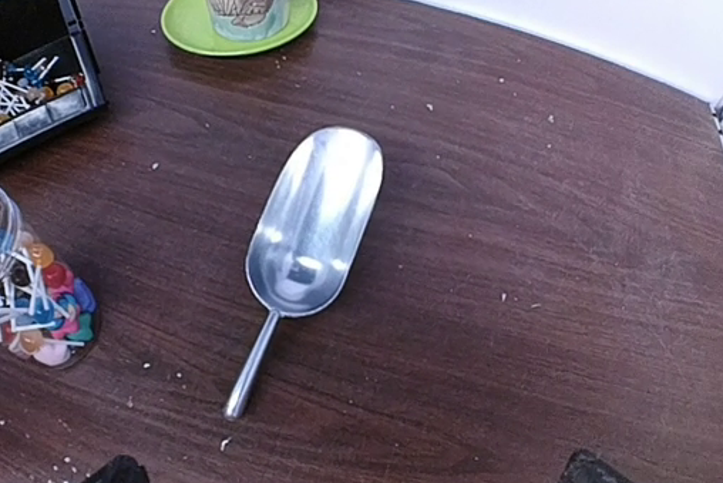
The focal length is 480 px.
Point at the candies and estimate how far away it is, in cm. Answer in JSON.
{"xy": [41, 311], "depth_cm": 22.0}
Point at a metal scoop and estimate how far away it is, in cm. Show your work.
Location: (312, 227)
Edges: (234, 420), (351, 129)
Size in the image = √((351 - 234)² + (420 - 129)²) = 314 px
True size ≈ 17.6 cm
Depth = focal length × true size / size in the image = 480 × 17.6 / 314 = 26.9 cm
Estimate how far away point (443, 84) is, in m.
0.407
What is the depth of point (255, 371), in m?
0.249
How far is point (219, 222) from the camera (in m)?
0.320
